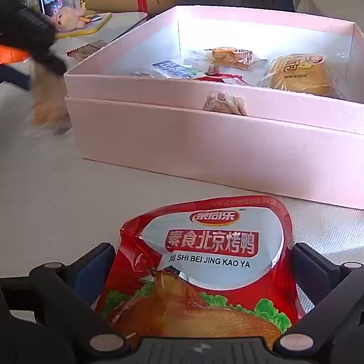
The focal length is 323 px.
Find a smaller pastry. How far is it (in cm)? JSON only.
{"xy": [232, 57], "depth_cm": 32.0}
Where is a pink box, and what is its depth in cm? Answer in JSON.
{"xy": [232, 144], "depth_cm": 17.7}
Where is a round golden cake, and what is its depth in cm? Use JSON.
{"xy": [297, 75], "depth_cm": 24.9}
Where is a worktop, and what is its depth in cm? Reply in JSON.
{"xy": [25, 200], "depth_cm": 19.3}
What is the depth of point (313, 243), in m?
0.161
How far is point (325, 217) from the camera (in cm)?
17.3
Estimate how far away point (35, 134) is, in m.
0.255
